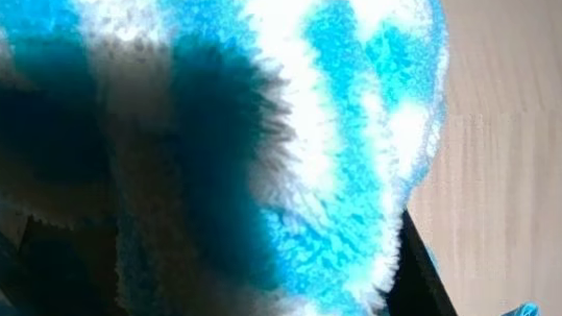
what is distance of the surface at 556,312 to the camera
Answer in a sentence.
The distance between the lens and the surface at 556,312 is 45.6 cm.

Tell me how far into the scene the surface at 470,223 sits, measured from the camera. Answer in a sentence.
Judging by eye, the surface at 470,223 is 43.2 cm from the camera.

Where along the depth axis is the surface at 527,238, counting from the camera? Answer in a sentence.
From the viewpoint of this photo, the surface at 527,238 is 45.0 cm away.

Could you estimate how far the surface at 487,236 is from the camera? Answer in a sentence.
The camera depth at the surface at 487,236 is 43.7 cm.

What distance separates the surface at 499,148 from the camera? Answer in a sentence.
The estimated depth of the surface at 499,148 from the camera is 44.6 cm.

